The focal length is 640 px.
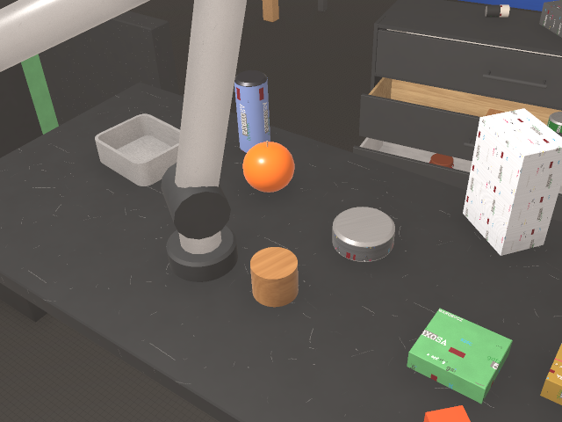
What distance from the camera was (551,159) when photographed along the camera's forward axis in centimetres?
77.8

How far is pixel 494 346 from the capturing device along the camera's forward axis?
27.73 inches

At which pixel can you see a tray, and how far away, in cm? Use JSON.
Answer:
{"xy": [140, 147], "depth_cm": 110.5}

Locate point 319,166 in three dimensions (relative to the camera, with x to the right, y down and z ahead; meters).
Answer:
(0.063, -0.073, 1.044)

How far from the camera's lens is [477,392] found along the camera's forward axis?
67.1 centimetres

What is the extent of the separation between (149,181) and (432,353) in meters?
0.531

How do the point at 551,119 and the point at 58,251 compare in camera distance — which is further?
the point at 551,119

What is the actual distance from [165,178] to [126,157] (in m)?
0.222

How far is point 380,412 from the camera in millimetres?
674

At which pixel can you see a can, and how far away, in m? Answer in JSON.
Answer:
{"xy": [363, 234], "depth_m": 0.850}

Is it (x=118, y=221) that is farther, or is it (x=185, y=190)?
(x=118, y=221)

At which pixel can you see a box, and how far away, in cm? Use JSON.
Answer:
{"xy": [514, 180], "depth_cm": 79.1}

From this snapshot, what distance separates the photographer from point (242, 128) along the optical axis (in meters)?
1.049

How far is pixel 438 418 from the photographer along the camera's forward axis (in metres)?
0.622

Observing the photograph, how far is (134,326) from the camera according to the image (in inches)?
30.77

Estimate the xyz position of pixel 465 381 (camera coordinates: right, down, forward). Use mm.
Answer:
(196, 180, 673)

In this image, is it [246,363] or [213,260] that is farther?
[213,260]

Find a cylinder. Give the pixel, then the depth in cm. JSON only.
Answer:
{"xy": [274, 276], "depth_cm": 77.3}

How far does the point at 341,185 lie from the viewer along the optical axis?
0.999m

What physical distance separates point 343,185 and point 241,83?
22.6 cm

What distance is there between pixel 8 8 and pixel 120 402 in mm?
1305
